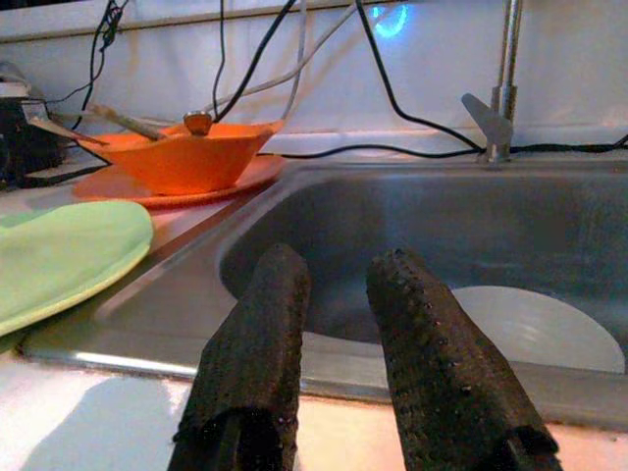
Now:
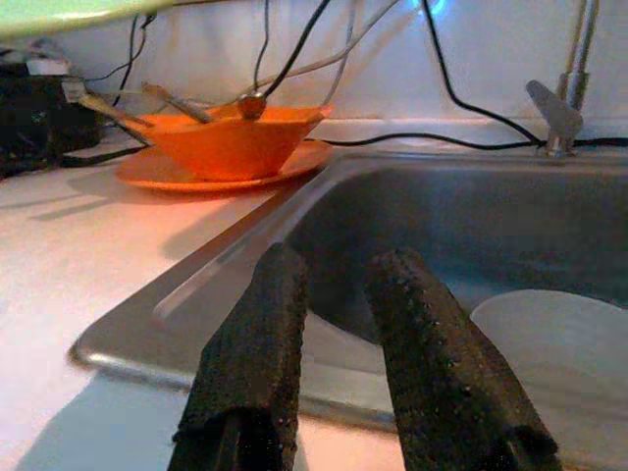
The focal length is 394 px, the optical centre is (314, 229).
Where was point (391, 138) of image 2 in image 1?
[343, 150]
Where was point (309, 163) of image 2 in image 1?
[263, 175]
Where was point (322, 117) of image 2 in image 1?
[271, 132]
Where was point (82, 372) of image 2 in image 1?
[26, 364]
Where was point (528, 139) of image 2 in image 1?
[470, 147]
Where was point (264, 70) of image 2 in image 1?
[222, 89]
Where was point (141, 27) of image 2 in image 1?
[100, 51]
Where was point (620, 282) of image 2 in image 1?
[557, 275]
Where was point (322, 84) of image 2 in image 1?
[278, 101]
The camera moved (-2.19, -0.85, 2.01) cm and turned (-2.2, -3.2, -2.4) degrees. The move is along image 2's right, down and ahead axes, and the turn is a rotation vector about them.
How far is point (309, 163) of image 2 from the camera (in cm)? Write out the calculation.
Match in image 1: (263, 175)
Lens distortion: small
Without the rotation = (263, 175) rotated by (2.2, 3.2, 2.4) degrees = (288, 158)
Shift in x = 288 - 309 = -21 px
Pixels from centre = 288 - 314 = -26 px
Depth = (focal length × move right - pixels from centre × move ahead) / shift = (394 × (-2.19) - (-26) × 2.01) / (-21) = (-862.86 - (-52.26)) / (-21) = -810.6 / (-21) = 38.6 cm
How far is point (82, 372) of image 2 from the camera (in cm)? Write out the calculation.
Match in image 1: (26, 364)
Lens distortion: small
Without the rotation = (26, 364) rotated by (2.2, 3.2, 2.4) degrees = (57, 331)
Shift in y = 331 - 372 = -41 px
Pixels from centre = 331 - 229 = 102 px
Depth = (focal length × move down - pixels from centre × move ahead) / shift = (394 × (-0.85) - 102 × 2.01) / (-41) = (-334.9 - 205.02) / (-41) = -539.92 / (-41) = 13.2 cm
